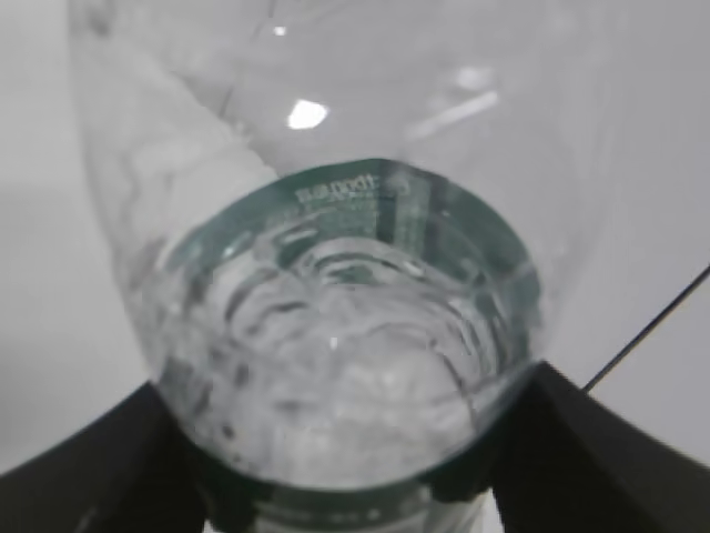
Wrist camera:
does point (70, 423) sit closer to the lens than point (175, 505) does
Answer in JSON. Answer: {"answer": false}
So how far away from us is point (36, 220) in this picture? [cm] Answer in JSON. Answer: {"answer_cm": 29.1}
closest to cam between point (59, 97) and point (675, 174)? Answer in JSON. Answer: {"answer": "point (675, 174)"}
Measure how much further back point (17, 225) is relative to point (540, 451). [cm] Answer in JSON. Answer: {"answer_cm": 19.6}
